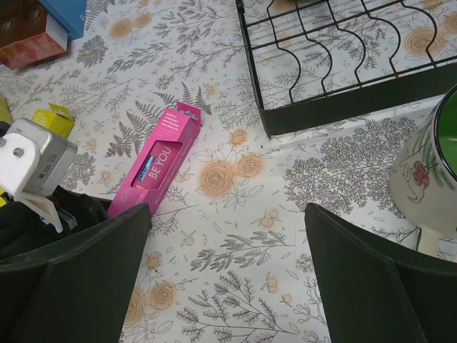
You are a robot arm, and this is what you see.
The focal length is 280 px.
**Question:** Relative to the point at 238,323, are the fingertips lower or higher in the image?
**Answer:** The fingertips are higher in the image.

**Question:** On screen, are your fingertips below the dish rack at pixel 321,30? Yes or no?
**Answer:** Yes.

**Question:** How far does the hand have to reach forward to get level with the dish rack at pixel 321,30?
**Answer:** About 28.3 cm along the axis.

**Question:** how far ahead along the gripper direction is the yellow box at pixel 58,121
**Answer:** 22.5 cm.

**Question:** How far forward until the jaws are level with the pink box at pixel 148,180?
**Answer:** The pink box at pixel 148,180 is 11.7 cm ahead.

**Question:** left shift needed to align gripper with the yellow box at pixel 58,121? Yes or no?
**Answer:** yes

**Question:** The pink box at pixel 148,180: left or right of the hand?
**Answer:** Left!

